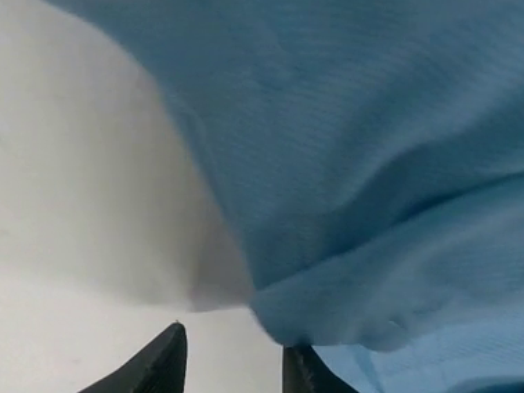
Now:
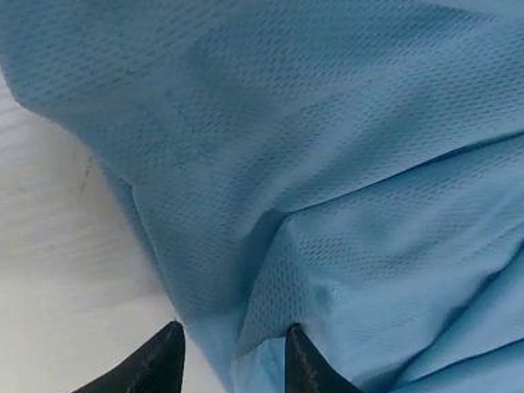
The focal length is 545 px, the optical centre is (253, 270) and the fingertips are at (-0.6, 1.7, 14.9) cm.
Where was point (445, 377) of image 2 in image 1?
out of view
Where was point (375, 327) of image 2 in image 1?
[507, 337]
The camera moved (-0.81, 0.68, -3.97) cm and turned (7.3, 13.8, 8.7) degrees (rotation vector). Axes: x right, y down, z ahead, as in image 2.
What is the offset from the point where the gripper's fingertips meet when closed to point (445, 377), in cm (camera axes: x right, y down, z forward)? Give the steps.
Same point in image 1: out of view, so can't triangulate
Depth by eye ≈ 23.1 cm
Right of the camera = (x − centre x) × depth / focal length = (445 − 253) × 23.1 / 545 = 8.1 cm
Down from the camera = (y − centre y) × depth / focal length = (377 − 270) × 23.1 / 545 = 4.5 cm
Offset = (right, down, depth) − fingertips = (8.1, 4.5, 23.1) − (-0.6, 1.7, 14.9) = (8.7, 2.8, 8.2) cm
Between the fingers? no
